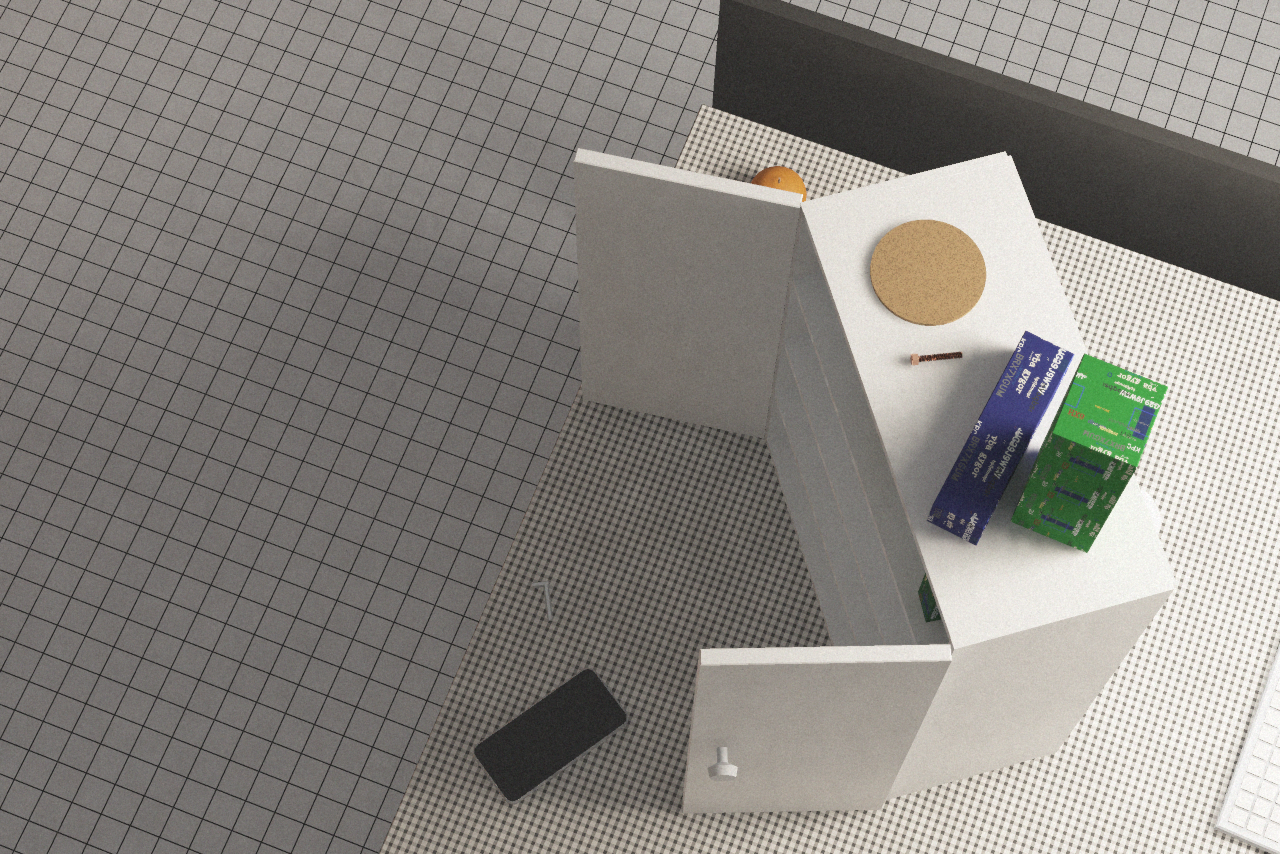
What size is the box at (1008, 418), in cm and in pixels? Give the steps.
Real span ≈ 18.5 cm
Edges: (950, 532), (1049, 342)
Span in the image = √((1049 − 950)² + (532 − 342)²) = 214 px
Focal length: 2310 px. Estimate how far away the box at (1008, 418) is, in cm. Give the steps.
Depth = focal length × real span / span in the image = 2310 × 18.5 / 214 = 199.7 cm
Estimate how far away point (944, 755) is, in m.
2.260
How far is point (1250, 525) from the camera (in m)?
2.503
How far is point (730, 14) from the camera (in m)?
2.645
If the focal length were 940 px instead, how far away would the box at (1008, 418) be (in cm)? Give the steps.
Depth = focal length × real span / span in the image = 940 × 18.5 / 214 = 81.3 cm
